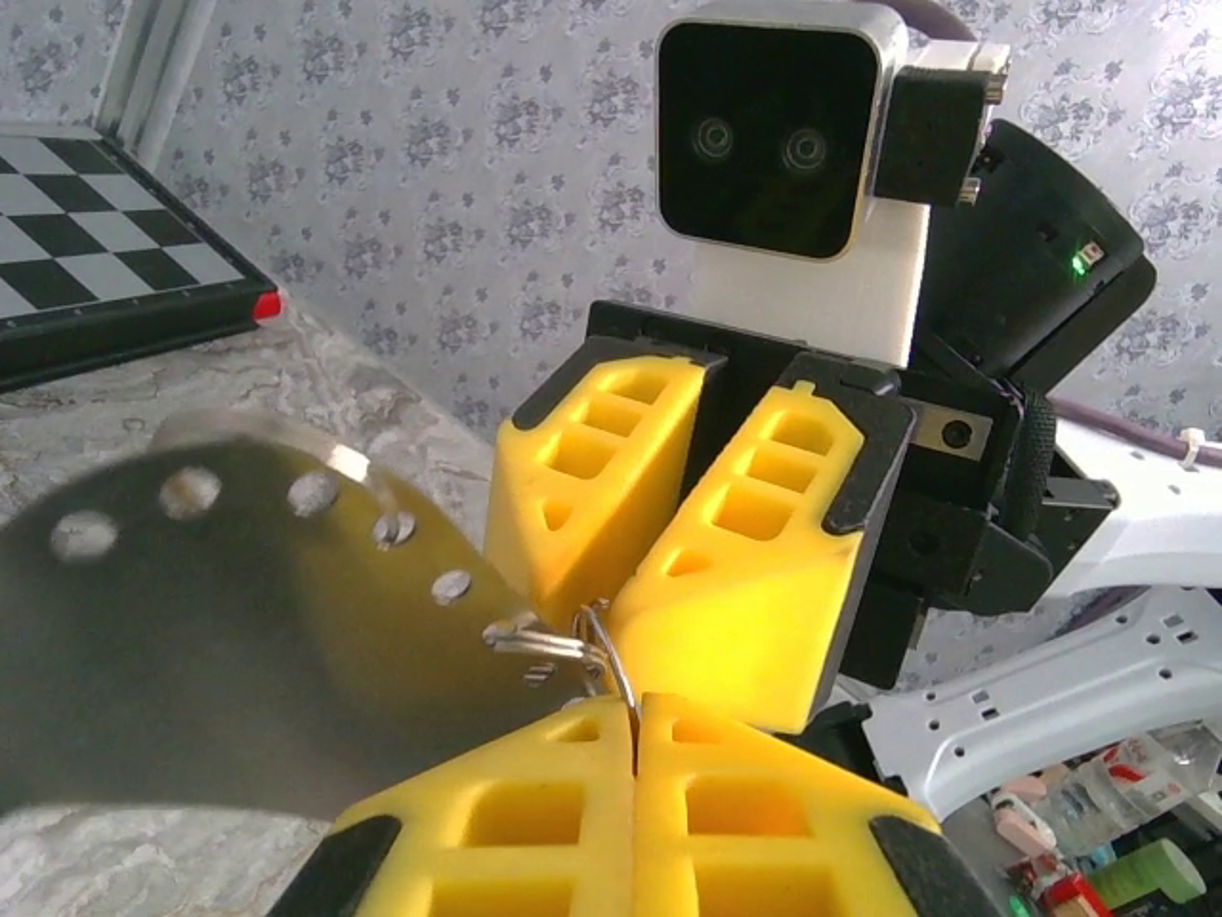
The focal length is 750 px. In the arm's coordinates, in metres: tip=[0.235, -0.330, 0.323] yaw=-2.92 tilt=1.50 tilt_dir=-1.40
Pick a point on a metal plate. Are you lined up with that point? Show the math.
Metal plate: at (191, 650)
Where the gripper would land, going straight down: below the image
Gap right in the image ≈ -0.050 m
Gap up in the image ≈ -0.003 m
Image right, in the arm's axes = (cos(yaw), sin(yaw)) = (cos(-2.92), sin(-2.92)) = (-0.976, -0.220)
Image up, in the arm's axes = (-sin(yaw), cos(yaw)) = (0.220, -0.976)
Move = gap right × image right + gap up × image up = -0.050 × (-0.976, -0.220) + (-0.003) × (0.220, -0.976) = (0.048, 0.014) m
Goal = tip + move = (0.235, -0.330) + (0.048, 0.014) = (0.283, -0.316) m
Length of the move = √(0.048² + 0.014²) = 0.050 m
Lined up (within 0.02 m)? 0.050 ≥ 0.02, so no
